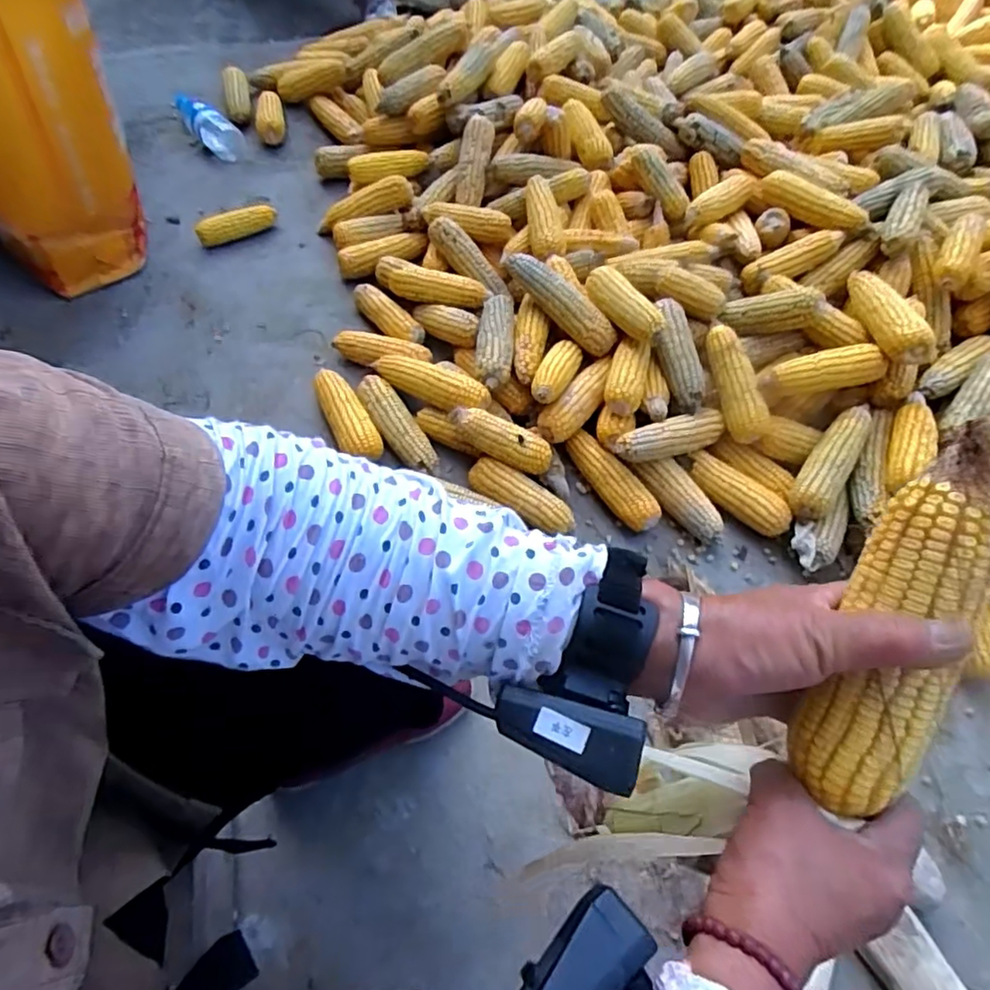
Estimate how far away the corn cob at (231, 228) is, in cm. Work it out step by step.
Edges: (196, 236), (277, 214)
Physical size ≈ 14.7 cm
Apparent size = √((277 − 196)² + (236 − 214)²) = 84 px
Focal length ≈ 620 px
Depth = focal length × physical size ÷ apparent size = 620 × 14.7 ÷ 84 = 108.5 cm
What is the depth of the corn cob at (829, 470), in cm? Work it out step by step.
Edges: (865, 405), (798, 519)
Physical size ≈ 17.6 cm
Apparent size = √((865 − 798)² + (519 − 405)²) = 132 px
Depth = focal length × physical size ÷ apparent size = 620 × 17.6 ÷ 132 = 82.7 cm
